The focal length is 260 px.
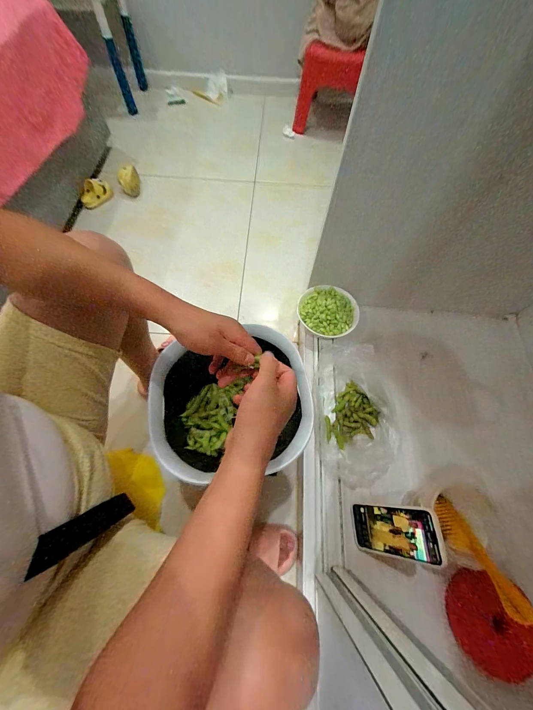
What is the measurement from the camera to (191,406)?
535 millimetres

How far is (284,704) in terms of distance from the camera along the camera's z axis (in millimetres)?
199

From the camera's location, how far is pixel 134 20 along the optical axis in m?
1.372

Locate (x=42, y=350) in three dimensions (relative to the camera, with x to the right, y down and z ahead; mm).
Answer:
(-306, -7, 360)

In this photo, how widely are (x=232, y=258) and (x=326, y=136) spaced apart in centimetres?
82.0

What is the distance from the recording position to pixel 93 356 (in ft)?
1.323

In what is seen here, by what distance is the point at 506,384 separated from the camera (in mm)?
663

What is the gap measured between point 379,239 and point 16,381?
0.745 m

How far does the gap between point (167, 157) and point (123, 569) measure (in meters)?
1.775

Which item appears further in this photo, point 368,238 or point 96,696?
point 368,238

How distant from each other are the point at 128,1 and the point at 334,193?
174.3cm

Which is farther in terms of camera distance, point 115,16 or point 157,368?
point 115,16

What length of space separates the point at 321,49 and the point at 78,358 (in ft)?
5.362

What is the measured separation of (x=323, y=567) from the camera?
0.500 meters

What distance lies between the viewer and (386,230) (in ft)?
2.024

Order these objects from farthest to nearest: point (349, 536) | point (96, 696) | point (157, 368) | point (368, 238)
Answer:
point (368, 238) → point (349, 536) → point (157, 368) → point (96, 696)

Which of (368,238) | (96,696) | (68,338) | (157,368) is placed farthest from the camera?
(368,238)

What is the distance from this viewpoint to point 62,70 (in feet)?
2.745

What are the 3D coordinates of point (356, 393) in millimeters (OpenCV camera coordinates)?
(214, 91, 626)

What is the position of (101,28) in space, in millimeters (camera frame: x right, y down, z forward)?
(-699, -1383, 1117)

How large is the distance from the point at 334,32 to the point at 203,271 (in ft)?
3.160

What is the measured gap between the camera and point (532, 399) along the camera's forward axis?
635mm

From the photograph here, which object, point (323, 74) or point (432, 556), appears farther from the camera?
point (323, 74)
